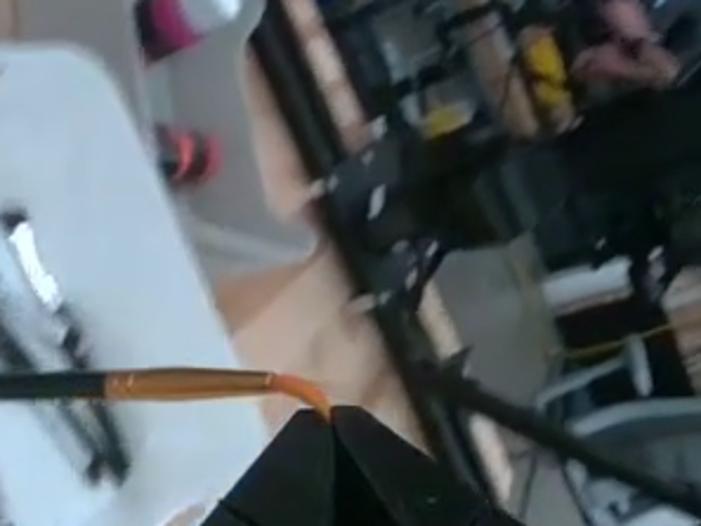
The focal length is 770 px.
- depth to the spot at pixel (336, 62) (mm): 824
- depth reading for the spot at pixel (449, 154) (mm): 650
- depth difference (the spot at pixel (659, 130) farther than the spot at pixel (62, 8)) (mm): 191
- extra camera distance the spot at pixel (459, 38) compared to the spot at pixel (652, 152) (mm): 1284
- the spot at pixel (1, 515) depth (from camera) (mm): 280
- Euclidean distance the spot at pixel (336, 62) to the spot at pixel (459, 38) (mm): 1105
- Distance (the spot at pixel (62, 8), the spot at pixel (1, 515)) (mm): 244
